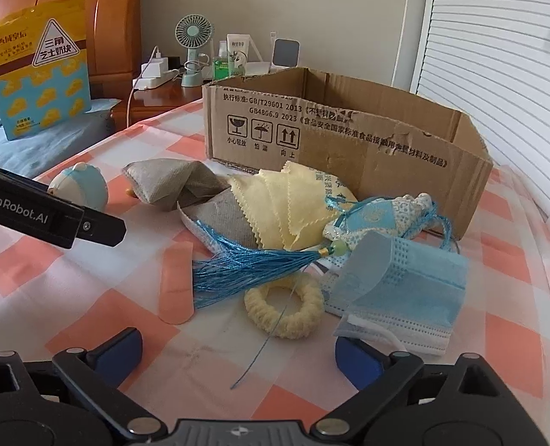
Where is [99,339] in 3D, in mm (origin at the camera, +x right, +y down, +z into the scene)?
(-90, 58, 138)

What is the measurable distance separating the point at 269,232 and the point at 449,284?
114 mm

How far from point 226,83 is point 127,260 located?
0.20m

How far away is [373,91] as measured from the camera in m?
0.42

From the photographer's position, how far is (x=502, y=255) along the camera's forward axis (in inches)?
9.30

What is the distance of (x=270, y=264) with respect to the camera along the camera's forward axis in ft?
0.56

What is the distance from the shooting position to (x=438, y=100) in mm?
752

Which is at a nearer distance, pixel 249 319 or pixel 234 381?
pixel 234 381

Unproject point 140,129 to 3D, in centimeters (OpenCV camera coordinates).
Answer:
(-16.3, -12.0, 35.9)

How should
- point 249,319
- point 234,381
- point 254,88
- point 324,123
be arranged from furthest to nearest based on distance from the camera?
point 254,88, point 324,123, point 249,319, point 234,381

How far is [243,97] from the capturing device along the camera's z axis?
0.25 metres

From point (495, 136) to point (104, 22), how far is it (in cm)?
97.5

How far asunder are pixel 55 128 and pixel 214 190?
0.59 meters

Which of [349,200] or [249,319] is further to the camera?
[349,200]

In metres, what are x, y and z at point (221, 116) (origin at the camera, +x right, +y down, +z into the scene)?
(-0.046, -0.096, 0.273)

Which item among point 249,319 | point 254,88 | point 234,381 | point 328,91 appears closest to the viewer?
point 234,381

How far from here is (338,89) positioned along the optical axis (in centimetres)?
44.3

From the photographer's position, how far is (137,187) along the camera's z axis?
214 millimetres

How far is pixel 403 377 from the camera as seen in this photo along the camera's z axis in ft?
0.26

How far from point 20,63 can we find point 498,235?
0.87 m

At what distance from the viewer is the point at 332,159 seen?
25.0 cm

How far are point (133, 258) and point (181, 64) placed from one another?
913 mm

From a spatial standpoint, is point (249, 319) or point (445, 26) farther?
point (445, 26)
